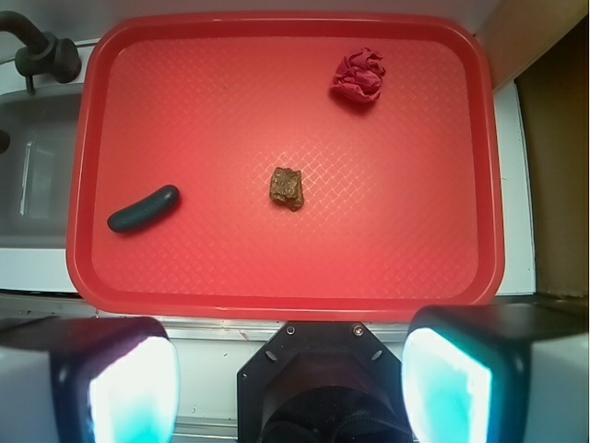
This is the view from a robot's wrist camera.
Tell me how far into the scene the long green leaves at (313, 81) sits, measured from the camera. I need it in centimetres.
no long green leaves in view
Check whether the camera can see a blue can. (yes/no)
no
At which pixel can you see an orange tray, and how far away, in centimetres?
(277, 305), 28.5 cm
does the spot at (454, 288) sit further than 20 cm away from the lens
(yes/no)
yes
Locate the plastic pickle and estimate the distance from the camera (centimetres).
(143, 209), 28.8 cm
